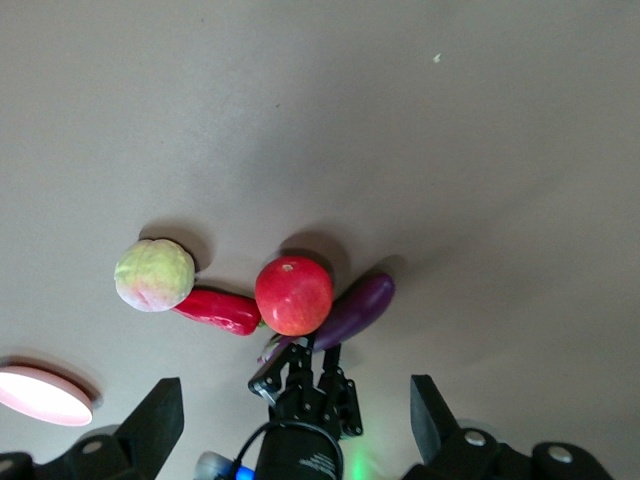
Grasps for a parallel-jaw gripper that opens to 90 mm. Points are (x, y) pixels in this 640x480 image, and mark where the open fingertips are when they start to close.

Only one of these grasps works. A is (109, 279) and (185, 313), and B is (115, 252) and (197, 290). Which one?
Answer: B

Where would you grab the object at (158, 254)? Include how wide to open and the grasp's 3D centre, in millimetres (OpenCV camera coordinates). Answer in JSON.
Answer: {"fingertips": [[115, 251], [194, 295]], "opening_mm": 90, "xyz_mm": [-172, 34, 400]}

